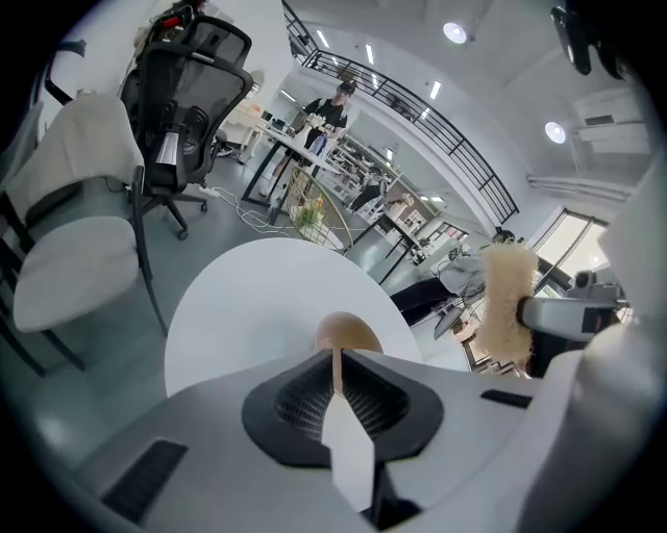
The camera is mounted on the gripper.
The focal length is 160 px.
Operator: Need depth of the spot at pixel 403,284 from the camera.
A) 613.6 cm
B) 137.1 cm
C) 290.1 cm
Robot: C) 290.1 cm
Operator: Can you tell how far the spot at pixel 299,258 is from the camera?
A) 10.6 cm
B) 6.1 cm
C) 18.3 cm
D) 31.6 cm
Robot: D) 31.6 cm
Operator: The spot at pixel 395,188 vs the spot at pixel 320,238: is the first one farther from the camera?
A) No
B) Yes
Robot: B) Yes
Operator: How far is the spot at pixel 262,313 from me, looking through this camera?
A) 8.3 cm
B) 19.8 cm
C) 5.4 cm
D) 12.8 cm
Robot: B) 19.8 cm
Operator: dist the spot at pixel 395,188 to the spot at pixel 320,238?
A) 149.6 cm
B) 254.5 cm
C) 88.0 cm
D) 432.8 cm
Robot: D) 432.8 cm
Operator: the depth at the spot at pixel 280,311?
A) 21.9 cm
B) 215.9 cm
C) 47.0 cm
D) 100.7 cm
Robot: A) 21.9 cm
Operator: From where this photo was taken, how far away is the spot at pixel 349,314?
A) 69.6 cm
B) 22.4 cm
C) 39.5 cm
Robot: B) 22.4 cm
